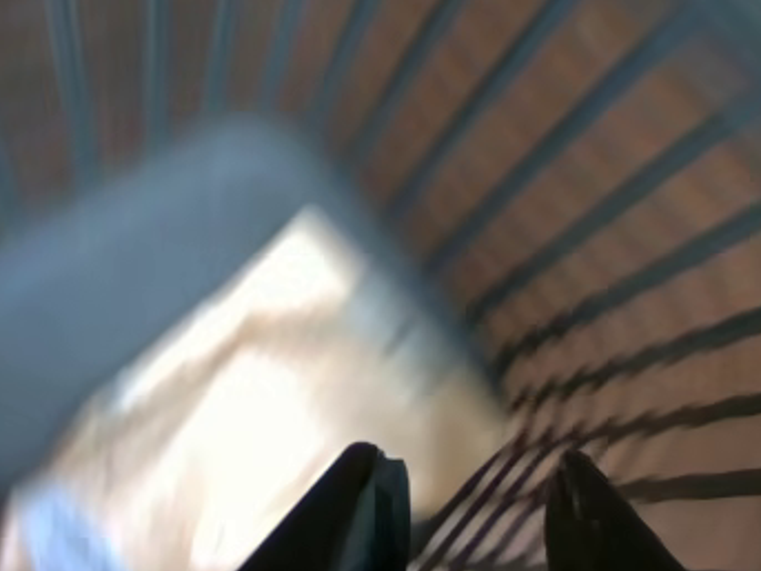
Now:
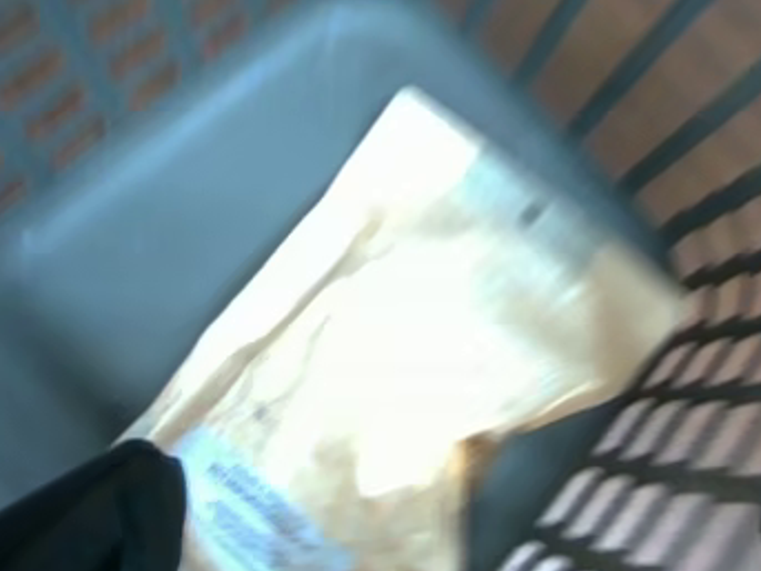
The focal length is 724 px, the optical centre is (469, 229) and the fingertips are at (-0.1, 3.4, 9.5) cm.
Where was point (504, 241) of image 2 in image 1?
[375, 352]
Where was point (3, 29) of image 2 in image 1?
out of view
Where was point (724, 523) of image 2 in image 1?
out of view
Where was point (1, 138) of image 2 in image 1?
out of view
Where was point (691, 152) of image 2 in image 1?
[530, 283]
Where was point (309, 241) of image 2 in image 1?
[192, 336]
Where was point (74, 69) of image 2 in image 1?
out of view
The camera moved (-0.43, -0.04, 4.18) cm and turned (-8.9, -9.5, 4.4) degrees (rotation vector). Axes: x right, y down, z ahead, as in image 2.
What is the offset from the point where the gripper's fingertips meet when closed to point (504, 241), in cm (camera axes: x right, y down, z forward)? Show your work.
Same point in image 1: (375, 352)
Lens distortion: small
With the camera's turn undone = (375, 352) rotated by (8.9, 9.5, -4.4) degrees = (501, 240)
Shift in x = 501 - 504 = -3 px, too small to triangulate
Depth by eye ≈ 29.3 cm
Right of the camera = (x - centre x) · depth / focal length = (504 - 469) · 29.3 / 724 = 1.4 cm
Down from the camera = (y - centre y) · depth / focal length = (241 - 229) · 29.3 / 724 = 0.5 cm
Offset = (right, down, depth) - fingertips = (1.4, 0.5, 29.3) - (-0.1, 3.4, 9.5) = (1.5, -2.9, 19.8) cm
Would closing now pinch that exact spot? no
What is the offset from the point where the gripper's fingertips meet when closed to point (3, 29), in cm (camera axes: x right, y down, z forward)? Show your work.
Same point in image 1: out of view, so can't triangulate
Depth by eye ≈ 22.4 cm
Right of the camera ≈ -14.6 cm
Down from the camera ≈ -6.2 cm
Offset = (right, down, depth) - fingertips = (-14.6, -6.2, 22.4) - (-0.1, 3.4, 9.5) = (-14.5, -9.6, 12.9) cm
Would closing now pinch that exact spot? no
